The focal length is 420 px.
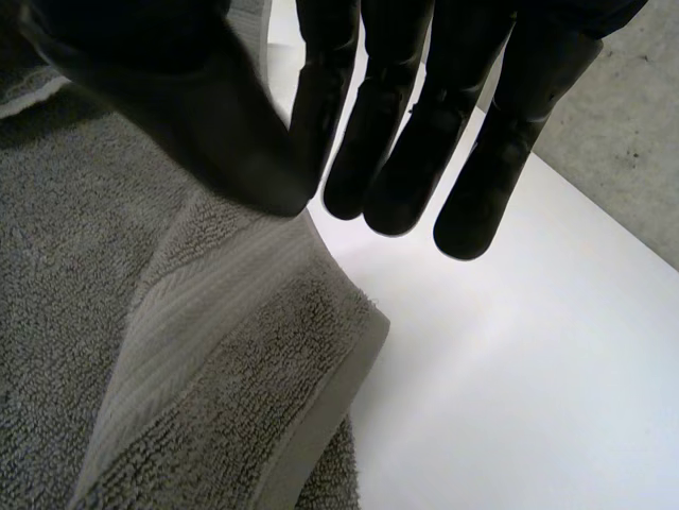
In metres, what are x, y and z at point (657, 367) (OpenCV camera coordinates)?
(0.306, 0.110, 0.394)

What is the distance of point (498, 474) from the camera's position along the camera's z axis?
28.6 centimetres

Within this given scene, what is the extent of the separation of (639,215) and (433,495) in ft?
1.638

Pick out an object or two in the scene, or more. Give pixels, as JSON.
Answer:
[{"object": "towel", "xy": [213, 352]}]

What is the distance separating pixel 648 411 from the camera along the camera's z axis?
0.355 meters

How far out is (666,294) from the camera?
0.487m

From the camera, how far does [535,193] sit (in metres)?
0.535

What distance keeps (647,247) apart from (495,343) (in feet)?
1.151

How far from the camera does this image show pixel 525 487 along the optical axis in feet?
0.935

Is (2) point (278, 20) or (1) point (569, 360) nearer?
(1) point (569, 360)

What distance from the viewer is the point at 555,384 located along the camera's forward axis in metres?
0.348

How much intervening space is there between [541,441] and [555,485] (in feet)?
0.096

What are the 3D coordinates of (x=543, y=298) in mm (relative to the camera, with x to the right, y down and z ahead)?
(204, 46, 409)

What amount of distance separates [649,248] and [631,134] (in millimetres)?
154

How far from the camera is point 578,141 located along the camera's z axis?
589 millimetres

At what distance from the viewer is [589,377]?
1.185ft

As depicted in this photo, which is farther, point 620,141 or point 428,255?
point 620,141
